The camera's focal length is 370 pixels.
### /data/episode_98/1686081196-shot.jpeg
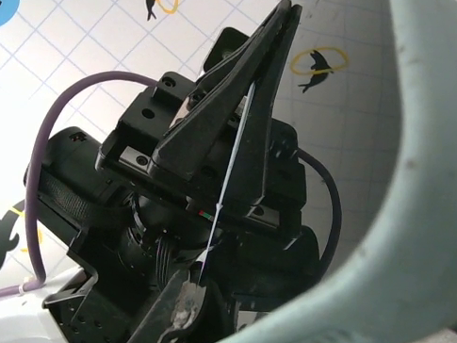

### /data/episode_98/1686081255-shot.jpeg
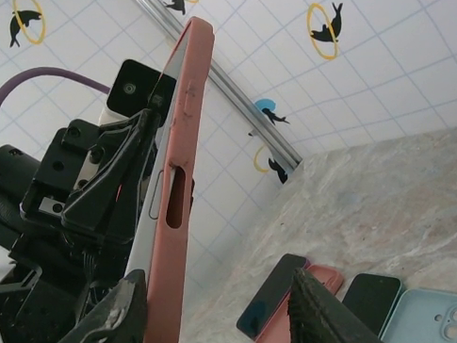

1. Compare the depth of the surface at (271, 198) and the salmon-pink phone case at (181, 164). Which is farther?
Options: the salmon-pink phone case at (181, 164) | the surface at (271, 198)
the surface at (271, 198)
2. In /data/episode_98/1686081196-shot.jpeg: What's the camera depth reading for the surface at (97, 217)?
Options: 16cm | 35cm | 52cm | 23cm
23cm
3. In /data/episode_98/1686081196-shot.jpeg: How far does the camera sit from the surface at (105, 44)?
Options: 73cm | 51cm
73cm
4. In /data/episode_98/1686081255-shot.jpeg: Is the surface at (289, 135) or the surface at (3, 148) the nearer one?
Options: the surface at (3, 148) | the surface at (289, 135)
the surface at (3, 148)
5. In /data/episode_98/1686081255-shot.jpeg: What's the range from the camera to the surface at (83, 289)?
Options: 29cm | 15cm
29cm
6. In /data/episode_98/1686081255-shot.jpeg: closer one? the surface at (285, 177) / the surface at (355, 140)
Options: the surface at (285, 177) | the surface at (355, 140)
the surface at (355, 140)
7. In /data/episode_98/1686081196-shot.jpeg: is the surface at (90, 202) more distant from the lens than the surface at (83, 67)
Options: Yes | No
No
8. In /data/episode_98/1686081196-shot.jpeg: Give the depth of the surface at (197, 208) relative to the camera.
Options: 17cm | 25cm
17cm
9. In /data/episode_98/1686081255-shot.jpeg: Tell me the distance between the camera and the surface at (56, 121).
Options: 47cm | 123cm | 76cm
76cm
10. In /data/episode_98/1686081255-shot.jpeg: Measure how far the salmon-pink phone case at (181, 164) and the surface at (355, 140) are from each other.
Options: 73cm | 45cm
73cm
